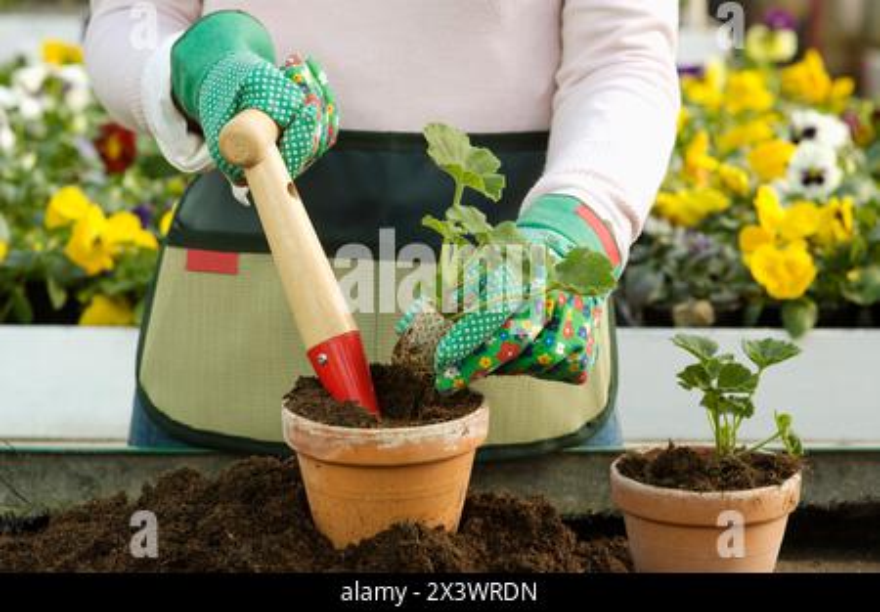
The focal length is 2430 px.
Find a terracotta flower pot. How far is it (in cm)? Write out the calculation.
Pixel: (384, 474)
Edge pixels: (304, 480), (472, 464)
Span in pixels = √((472 − 304)² + (480 − 464)²) = 169 px
True span ≈ 10.9 cm
Depth = focal length × true span / span in pixels = 2430 × 10.9 / 169 = 156.7 cm
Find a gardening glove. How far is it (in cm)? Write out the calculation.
Pixel: (528, 309)
Edge pixels: (452, 390), (599, 219)
Span in pixels = √((599 − 452)² + (390 − 219)²) = 225 px
True span ≈ 14.9 cm
Depth = focal length × true span / span in pixels = 2430 × 14.9 / 225 = 160.9 cm
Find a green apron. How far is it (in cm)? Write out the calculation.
Pixel: (251, 321)
Edge pixels: (145, 313), (611, 309)
Span in pixels = √((611 − 145)² + (313 − 309)²) = 466 px
True span ≈ 38.3 cm
Depth = focal length × true span / span in pixels = 2430 × 38.3 / 466 = 199.7 cm
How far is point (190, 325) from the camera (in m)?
2.025
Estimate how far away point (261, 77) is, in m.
1.699
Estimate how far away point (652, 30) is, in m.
1.934
